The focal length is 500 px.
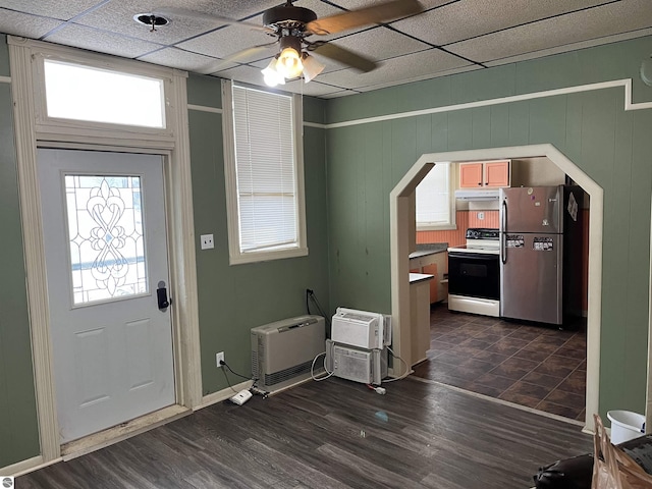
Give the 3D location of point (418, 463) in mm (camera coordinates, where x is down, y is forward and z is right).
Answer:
(1348, 3086, 569)

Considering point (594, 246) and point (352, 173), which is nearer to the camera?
point (594, 246)

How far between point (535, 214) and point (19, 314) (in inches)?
211

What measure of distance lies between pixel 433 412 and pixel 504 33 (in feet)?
8.80

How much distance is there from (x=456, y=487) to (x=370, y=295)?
2118 millimetres

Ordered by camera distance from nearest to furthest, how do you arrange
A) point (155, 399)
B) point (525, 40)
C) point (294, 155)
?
point (525, 40) < point (155, 399) < point (294, 155)

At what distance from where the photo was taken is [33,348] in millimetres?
3074

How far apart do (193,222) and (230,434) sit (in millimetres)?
1582

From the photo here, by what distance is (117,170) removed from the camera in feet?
11.5

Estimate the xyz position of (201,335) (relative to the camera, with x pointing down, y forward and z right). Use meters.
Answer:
(0.73, 3.99, -0.99)

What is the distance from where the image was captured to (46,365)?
3125 millimetres

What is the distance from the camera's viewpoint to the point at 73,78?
10.6ft

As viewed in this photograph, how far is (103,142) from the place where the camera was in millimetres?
3336

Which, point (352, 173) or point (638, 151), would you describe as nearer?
point (638, 151)

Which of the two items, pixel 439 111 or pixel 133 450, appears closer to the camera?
pixel 133 450

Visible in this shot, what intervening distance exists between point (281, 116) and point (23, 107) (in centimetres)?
213

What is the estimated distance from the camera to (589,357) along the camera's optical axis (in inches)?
137

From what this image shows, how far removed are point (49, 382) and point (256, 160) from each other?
229 centimetres

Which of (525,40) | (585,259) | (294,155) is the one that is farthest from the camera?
(585,259)

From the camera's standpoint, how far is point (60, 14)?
2.56m

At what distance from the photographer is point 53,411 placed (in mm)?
3166

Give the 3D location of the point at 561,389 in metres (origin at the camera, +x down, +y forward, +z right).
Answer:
(1.21, 4.17, 1.96)

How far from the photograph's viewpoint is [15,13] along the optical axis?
255 centimetres
